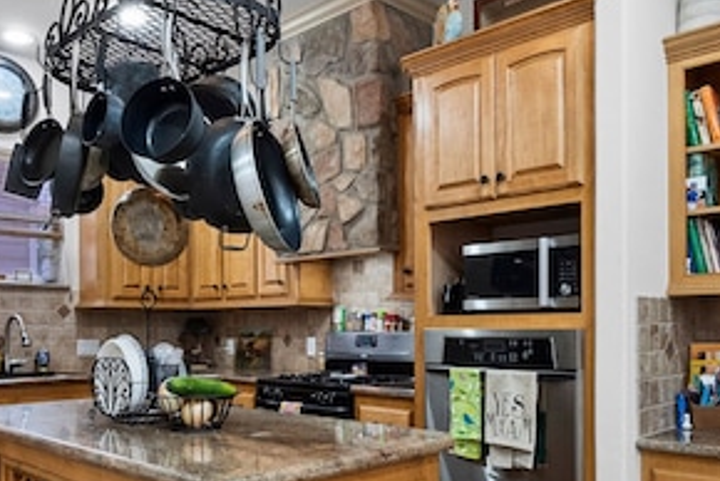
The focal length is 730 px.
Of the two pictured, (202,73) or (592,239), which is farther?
(592,239)

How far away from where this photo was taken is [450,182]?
10.7ft

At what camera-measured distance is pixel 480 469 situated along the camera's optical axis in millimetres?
2979

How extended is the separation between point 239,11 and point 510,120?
59.0 inches

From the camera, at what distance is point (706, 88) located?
9.70ft

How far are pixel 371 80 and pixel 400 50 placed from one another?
271mm

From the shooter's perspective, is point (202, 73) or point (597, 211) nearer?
point (202, 73)

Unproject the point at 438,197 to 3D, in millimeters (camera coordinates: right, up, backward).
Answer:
(342, 174, -3311)

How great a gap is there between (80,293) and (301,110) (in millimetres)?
1922

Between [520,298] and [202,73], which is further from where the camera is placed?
[520,298]

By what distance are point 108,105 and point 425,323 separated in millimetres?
1790

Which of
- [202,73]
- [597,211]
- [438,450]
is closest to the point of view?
[438,450]

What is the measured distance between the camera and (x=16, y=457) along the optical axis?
2.08 m

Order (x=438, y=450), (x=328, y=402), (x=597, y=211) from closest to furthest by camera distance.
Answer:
(x=438, y=450) < (x=597, y=211) < (x=328, y=402)

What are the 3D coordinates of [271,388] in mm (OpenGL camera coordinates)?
(-498, -840, -4026)

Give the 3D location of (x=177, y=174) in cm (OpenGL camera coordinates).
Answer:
(-51, 17, -208)

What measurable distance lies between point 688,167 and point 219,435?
83.6 inches

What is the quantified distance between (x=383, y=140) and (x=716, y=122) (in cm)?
169

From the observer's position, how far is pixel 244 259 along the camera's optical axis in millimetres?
4764

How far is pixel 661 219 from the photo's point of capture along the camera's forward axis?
114 inches

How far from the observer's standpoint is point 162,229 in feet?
7.69

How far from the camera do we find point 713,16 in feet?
9.69

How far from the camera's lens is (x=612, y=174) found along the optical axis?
2731mm
